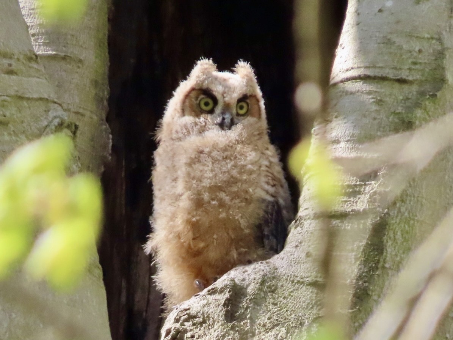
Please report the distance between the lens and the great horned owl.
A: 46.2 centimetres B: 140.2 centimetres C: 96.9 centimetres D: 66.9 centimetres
B: 140.2 centimetres
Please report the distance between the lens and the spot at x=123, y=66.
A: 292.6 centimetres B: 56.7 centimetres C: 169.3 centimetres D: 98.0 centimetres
C: 169.3 centimetres
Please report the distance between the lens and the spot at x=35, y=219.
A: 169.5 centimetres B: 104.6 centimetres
B: 104.6 centimetres
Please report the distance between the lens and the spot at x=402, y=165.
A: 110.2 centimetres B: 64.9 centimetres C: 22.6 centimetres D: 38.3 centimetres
A: 110.2 centimetres
